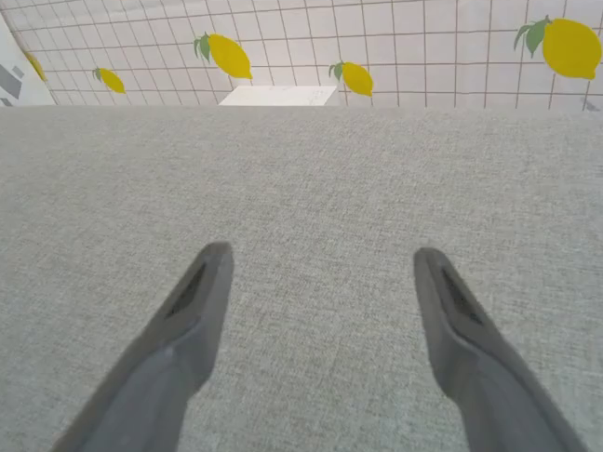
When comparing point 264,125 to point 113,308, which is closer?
point 113,308

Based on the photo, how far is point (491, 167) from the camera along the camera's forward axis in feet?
0.71

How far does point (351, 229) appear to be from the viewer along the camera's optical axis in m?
0.20

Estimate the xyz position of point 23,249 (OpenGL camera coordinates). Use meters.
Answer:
(-0.139, -0.012, -0.230)

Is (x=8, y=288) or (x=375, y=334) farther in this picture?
(x=8, y=288)

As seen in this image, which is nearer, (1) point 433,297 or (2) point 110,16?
(1) point 433,297

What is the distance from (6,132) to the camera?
37.8 centimetres

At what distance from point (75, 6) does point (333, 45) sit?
1.872 feet

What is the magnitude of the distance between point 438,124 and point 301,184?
93 mm

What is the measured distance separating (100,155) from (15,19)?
1001mm

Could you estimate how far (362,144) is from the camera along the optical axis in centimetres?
25.5

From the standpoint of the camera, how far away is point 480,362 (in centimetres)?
7.7

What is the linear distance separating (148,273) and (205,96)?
0.85m

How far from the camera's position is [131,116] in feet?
1.19

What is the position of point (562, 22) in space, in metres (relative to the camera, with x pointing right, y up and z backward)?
(0.367, 0.286, -0.631)

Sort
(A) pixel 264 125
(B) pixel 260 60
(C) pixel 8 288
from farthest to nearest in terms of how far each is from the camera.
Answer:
(B) pixel 260 60 > (A) pixel 264 125 > (C) pixel 8 288

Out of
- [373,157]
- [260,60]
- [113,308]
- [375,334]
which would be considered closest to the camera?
[375,334]

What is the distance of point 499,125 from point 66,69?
3.669 ft

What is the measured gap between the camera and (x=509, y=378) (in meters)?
0.07

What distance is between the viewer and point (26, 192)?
278mm

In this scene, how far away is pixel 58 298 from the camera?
19.7cm

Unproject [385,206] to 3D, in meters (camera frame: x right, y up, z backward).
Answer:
(0.037, 0.008, -0.204)

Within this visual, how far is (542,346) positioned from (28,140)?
364 mm
